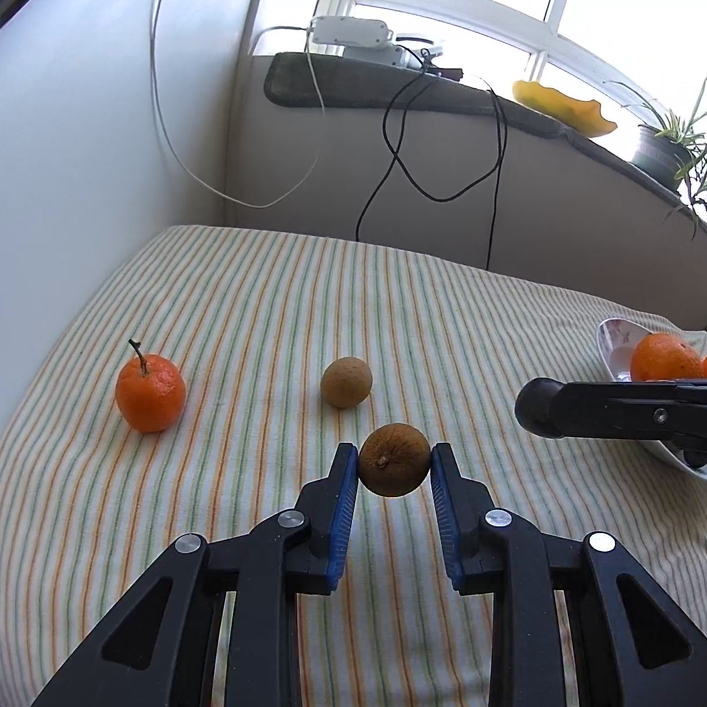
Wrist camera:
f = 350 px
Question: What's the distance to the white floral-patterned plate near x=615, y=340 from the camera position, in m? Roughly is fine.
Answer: ~0.26 metres.

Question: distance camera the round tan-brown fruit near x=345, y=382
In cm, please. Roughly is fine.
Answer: ~17 centimetres.

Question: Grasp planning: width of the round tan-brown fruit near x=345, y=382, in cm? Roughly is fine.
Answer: ~3 centimetres.

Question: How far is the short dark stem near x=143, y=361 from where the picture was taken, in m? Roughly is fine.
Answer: ~0.13 metres.

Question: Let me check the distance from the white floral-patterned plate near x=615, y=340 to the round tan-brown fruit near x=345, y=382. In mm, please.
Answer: ~239 millimetres.

